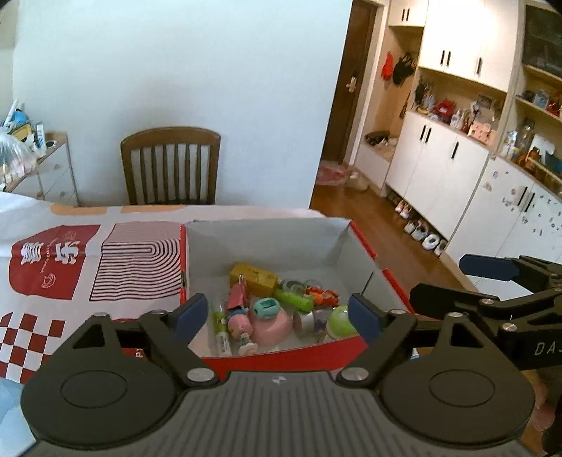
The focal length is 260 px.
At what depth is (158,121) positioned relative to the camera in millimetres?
1017

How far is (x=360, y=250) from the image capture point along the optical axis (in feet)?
1.362

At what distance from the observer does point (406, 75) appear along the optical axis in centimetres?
234.3

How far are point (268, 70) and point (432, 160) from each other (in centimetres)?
162.2

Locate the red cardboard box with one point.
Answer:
(365, 246)

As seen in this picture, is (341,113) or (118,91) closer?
(118,91)

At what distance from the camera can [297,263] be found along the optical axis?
18.73 inches

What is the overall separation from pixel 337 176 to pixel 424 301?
2835 millimetres

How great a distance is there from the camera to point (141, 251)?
443 millimetres

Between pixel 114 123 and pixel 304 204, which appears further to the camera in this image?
pixel 304 204

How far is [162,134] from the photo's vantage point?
1.020 metres

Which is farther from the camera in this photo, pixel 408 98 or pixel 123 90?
pixel 408 98

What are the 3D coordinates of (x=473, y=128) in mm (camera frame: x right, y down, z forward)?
(1592, -861, 1577)

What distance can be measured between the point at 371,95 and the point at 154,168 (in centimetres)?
255.3

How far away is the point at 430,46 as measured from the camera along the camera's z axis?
1605 mm

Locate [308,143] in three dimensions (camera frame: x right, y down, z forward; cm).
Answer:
(15.3, -46.6, 128.4)

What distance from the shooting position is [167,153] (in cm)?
111.3

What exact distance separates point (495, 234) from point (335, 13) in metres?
1.681

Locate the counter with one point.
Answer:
(53, 316)
